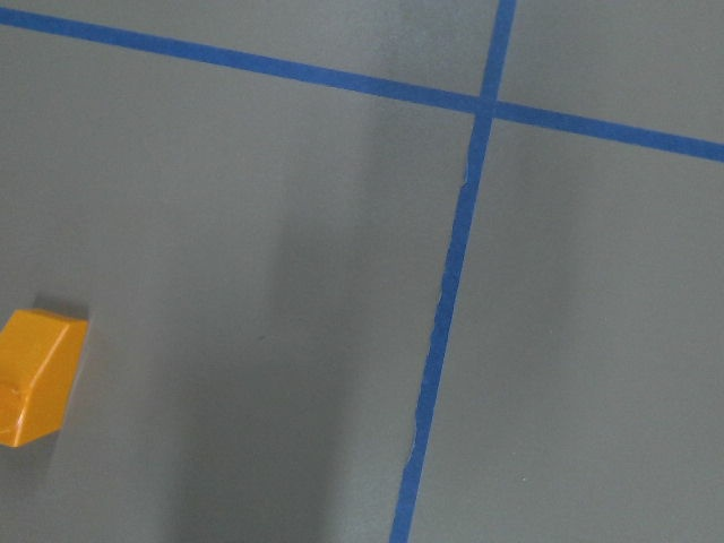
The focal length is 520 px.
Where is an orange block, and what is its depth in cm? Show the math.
Location: (41, 342)
Opposite edges: (15, 446), (48, 312)
Apparent size = √((48 - 15)² + (446 - 312)²) = 138 px
True size ≈ 6.8 cm
Distance = focal length · true size / apparent size = 520 · 6.8 / 138 = 25.6 cm
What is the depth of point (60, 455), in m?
0.295
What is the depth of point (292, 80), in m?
0.300
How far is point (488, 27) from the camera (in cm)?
29.9
